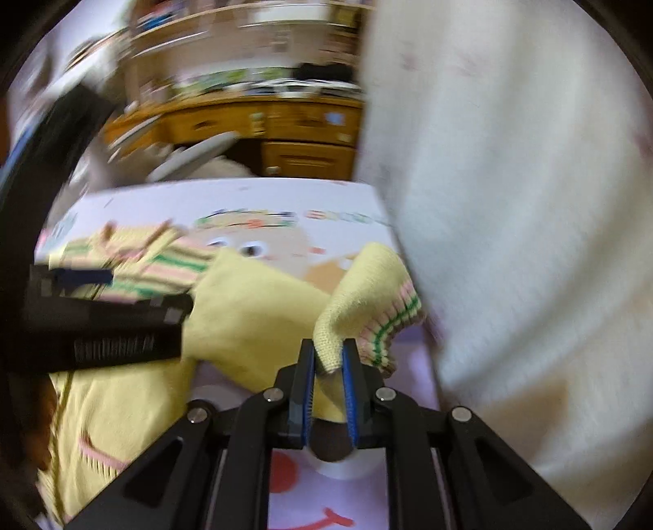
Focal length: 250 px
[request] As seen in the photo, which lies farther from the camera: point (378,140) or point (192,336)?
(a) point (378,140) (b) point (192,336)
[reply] a
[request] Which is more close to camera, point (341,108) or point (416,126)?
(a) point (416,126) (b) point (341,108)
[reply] a
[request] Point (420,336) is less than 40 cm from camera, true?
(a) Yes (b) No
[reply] a
